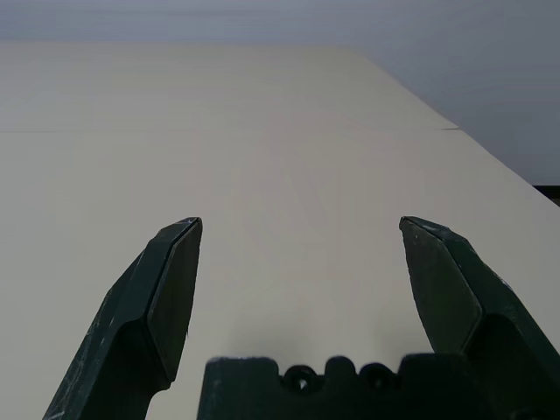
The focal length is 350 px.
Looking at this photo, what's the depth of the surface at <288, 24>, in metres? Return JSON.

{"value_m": 0.754}

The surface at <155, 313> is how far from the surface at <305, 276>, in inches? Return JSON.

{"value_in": 6.2}

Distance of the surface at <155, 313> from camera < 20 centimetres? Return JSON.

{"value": true}

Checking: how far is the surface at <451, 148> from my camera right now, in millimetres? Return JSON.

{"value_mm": 417}

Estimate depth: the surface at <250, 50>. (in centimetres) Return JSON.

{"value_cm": 78.4}

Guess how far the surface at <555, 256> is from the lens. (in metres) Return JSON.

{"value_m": 0.258}

